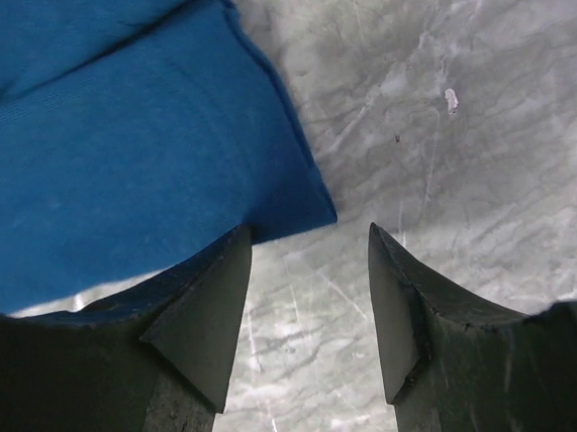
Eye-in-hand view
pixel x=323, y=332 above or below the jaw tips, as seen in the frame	below
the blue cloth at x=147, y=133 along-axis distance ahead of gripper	1.8 centimetres
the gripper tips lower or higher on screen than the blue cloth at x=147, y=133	lower
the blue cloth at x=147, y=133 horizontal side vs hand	left
